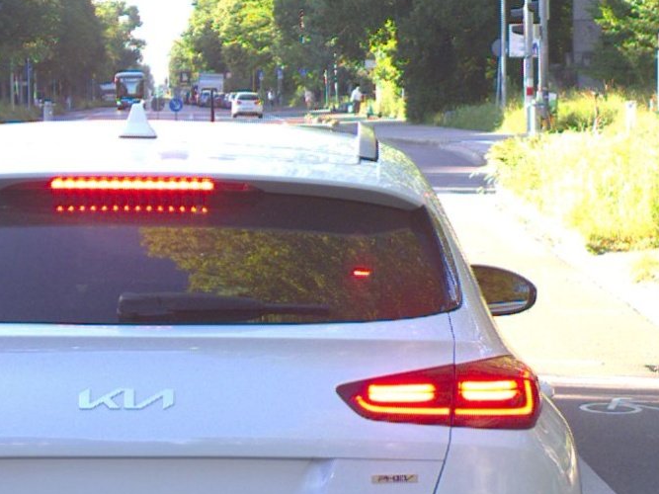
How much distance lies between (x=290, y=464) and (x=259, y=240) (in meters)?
0.56

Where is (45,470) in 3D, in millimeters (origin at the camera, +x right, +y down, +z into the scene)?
(-511, 401, 6113)

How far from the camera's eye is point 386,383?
6.24m

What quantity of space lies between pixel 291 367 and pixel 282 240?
0.46 metres

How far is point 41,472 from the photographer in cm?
612

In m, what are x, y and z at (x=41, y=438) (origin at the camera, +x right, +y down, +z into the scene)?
(-0.52, 0.34, 6.10)

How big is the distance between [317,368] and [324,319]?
0.53 ft

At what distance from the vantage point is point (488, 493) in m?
6.22

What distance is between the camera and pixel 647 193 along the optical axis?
3356 centimetres

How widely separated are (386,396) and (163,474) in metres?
0.45

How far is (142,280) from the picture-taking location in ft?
20.2

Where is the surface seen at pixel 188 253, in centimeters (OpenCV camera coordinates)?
(-27, 1, 648)

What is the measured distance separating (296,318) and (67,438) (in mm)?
477

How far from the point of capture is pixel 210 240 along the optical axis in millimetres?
6454

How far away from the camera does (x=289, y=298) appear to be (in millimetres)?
6219

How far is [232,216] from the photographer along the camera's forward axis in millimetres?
6529

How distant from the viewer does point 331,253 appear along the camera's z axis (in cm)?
657
